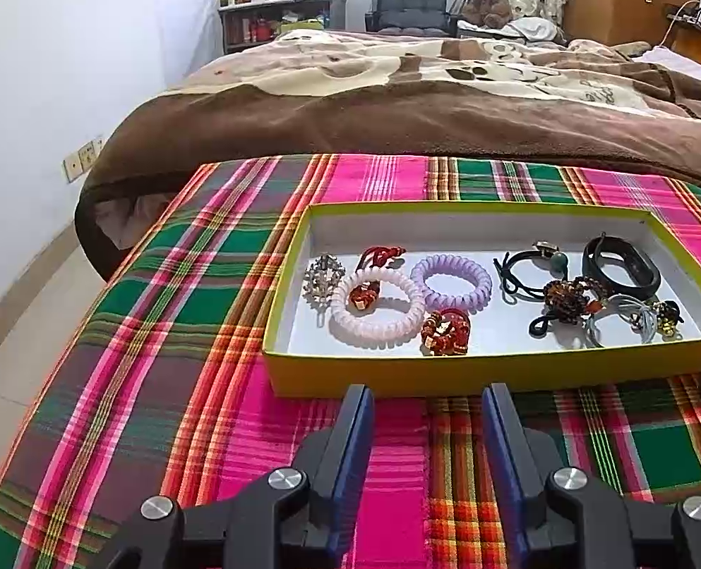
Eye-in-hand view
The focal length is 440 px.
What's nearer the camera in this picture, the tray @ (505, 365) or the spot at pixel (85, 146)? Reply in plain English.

From the camera's viewpoint, the closer of the tray @ (505, 365) and the spot at pixel (85, 146) is the tray @ (505, 365).

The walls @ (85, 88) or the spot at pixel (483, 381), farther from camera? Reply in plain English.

Between the walls @ (85, 88) and the spot at pixel (483, 381), the more distant from the lens is the walls @ (85, 88).

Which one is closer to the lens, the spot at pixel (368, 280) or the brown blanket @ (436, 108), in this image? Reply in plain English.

Between the spot at pixel (368, 280) and the brown blanket @ (436, 108), the lens is nearest to the spot at pixel (368, 280).

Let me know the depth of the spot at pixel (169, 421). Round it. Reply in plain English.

The camera sees the spot at pixel (169, 421) at a depth of 8 inches.

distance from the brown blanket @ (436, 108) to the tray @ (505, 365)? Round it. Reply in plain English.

The direct distance between the brown blanket @ (436, 108) and the tray @ (505, 365) works out to 28 inches.

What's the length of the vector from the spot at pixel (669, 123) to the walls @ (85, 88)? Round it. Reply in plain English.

Between the spot at pixel (669, 123) and the walls @ (85, 88), the distance is 76 inches.

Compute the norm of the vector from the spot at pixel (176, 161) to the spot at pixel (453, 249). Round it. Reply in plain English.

The segment joining the spot at pixel (176, 161) and the spot at pixel (453, 249) has a length of 25 inches.

